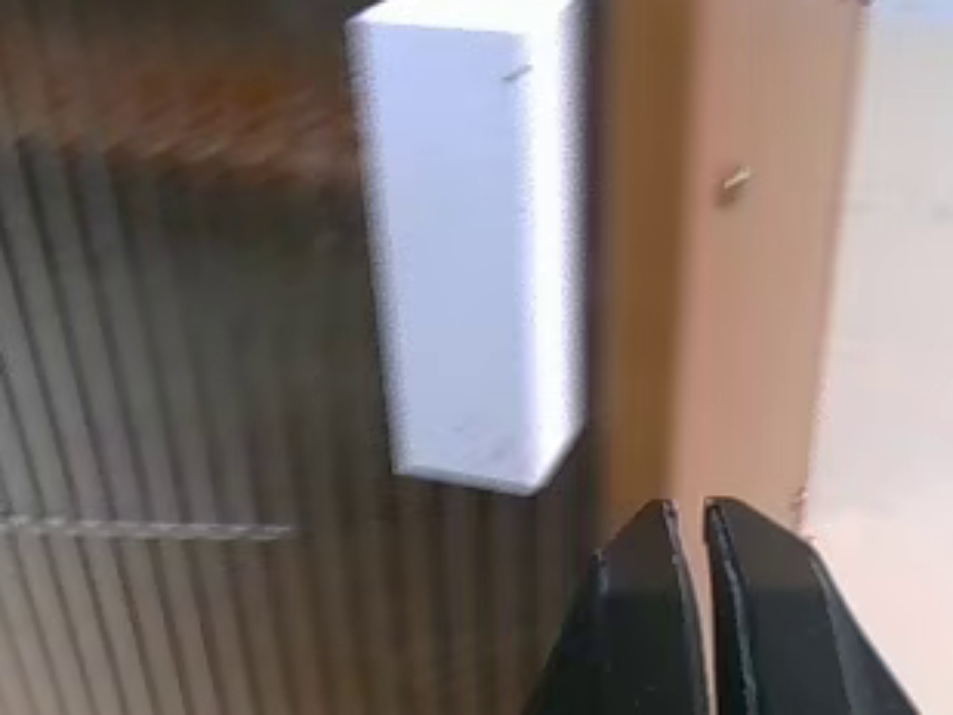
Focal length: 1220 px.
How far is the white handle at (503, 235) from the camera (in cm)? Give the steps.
Real size ≈ 2.5 cm
Edges: (371, 235), (584, 235)
Size in the image = 584 − 371 = 213 px
Depth = focal length × real size ÷ size in the image = 1220 × 2.5 ÷ 213 = 14.3 cm
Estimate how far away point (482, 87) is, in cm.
12.9
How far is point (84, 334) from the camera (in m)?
0.18
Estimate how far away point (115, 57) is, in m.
0.16
